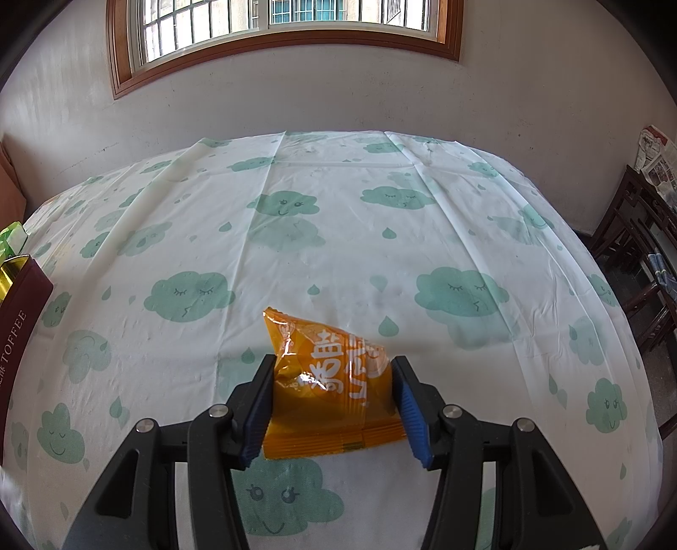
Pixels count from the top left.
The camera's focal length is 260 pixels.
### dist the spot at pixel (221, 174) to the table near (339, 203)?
168mm

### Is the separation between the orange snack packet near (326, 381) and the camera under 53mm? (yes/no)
No

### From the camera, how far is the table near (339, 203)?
223mm

